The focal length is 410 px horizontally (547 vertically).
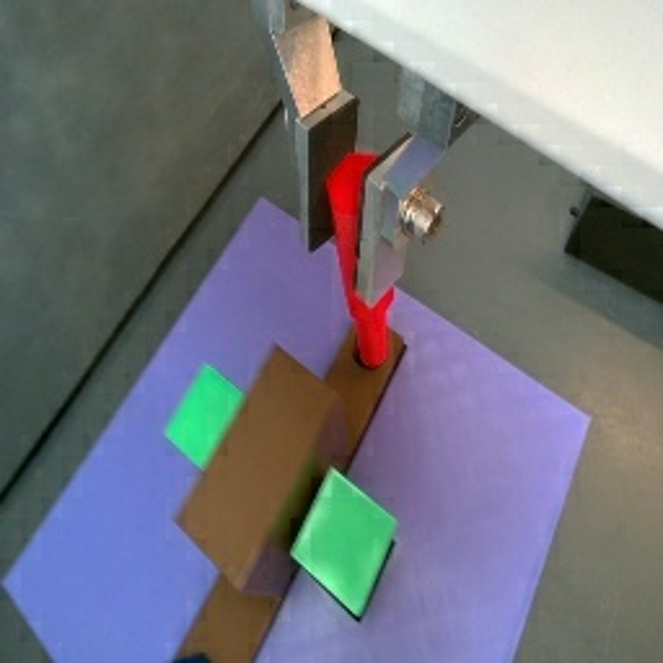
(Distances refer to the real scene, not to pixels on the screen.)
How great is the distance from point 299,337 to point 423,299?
0.112 metres

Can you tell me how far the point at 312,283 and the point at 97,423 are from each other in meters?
0.185

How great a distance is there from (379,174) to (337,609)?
6.20 inches

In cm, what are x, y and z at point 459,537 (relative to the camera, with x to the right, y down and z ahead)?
(6.8, 7.6, 20.2)

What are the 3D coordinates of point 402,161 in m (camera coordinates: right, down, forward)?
(0.022, -0.035, 0.110)

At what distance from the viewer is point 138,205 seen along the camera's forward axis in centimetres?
32.8

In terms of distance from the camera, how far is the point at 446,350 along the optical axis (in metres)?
0.236

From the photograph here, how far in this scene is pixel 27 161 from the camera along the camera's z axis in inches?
11.21

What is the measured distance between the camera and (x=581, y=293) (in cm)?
29.8

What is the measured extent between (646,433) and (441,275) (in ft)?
0.504

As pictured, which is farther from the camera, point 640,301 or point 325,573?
point 640,301

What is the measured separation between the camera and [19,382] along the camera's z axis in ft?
0.950

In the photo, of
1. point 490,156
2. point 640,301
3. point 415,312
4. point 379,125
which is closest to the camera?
point 415,312

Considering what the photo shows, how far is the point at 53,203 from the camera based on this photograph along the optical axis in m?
0.295

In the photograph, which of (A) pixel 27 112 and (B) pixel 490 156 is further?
(B) pixel 490 156

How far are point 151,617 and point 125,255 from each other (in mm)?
210

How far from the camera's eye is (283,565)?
0.173 m

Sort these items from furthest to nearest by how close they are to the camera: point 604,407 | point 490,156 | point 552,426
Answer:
point 490,156
point 604,407
point 552,426

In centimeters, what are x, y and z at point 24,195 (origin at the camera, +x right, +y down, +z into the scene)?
(-21.2, -7.4, 28.5)

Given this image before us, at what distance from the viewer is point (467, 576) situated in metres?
0.196

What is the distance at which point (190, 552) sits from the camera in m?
0.213

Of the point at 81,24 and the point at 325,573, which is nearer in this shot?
the point at 325,573

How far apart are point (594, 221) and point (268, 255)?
0.745ft
